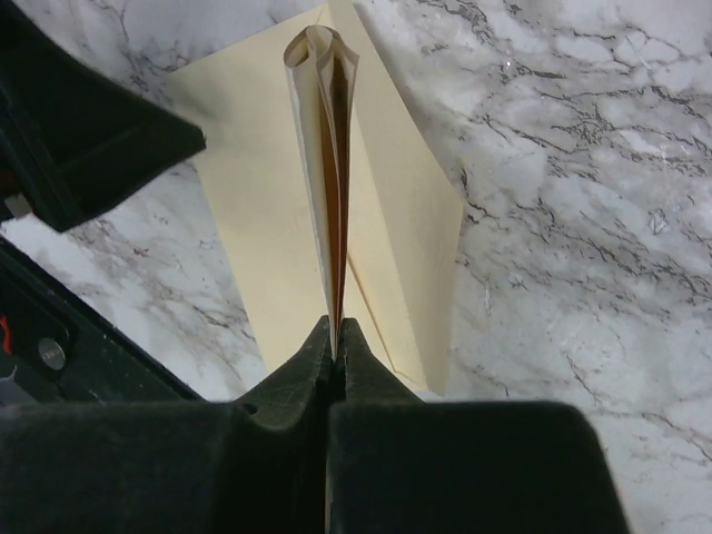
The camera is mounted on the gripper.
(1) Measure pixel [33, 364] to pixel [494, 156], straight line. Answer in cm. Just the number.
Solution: 42.1
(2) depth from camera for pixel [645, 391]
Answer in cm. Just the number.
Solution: 22.4
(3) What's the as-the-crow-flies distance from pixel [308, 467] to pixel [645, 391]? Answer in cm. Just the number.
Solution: 23.0
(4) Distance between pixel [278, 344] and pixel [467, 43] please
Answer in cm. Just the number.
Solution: 21.0
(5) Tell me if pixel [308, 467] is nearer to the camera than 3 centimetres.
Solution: No.
